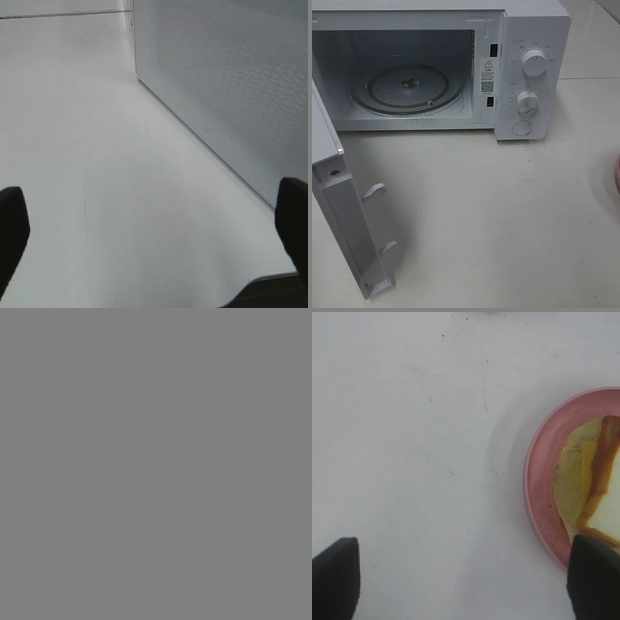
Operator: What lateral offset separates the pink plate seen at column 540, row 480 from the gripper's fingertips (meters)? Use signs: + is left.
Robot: -0.082
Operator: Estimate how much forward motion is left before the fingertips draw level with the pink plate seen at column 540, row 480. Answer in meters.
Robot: 0.233
